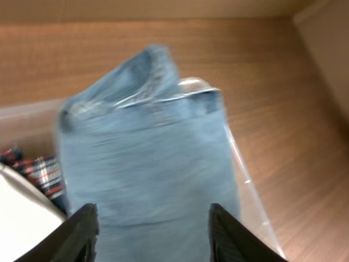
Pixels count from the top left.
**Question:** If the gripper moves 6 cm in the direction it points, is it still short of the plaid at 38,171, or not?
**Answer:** yes

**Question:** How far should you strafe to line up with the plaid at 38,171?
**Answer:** About 11.2 cm left.

